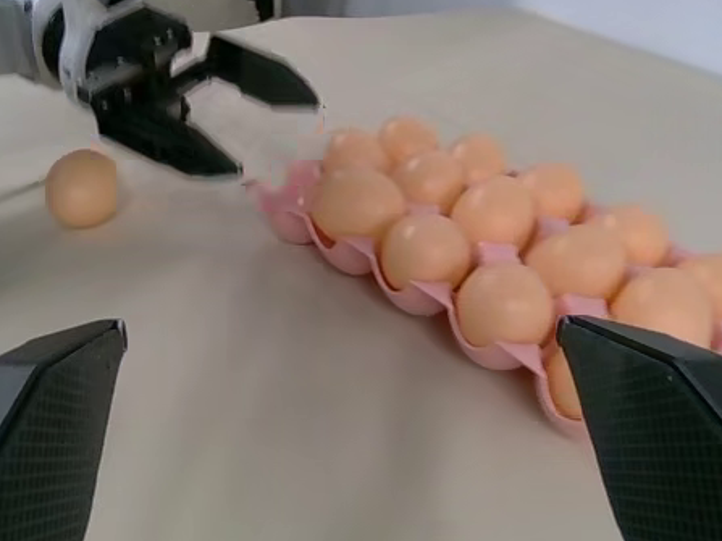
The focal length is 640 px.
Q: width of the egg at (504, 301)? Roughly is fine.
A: Around 0.04 metres, I'd say.
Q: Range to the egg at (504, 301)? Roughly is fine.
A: Roughly 0.27 metres from the viewpoint.
